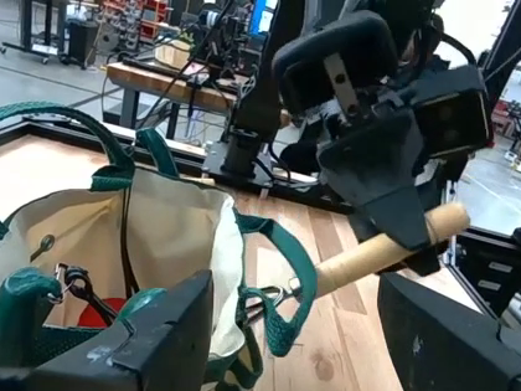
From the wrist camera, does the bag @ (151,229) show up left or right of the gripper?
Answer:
left
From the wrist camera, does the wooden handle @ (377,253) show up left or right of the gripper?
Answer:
right
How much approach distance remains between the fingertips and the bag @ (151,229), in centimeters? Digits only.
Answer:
18.2
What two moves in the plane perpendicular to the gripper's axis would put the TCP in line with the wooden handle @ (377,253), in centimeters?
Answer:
right: 5.2, down: 3.2
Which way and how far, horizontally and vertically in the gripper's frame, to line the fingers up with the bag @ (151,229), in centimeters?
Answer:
left: 9.1, down: 4.8
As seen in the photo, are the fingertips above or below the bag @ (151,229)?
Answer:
below
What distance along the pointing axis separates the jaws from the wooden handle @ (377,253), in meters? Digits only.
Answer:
0.102
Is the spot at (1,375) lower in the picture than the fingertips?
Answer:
yes
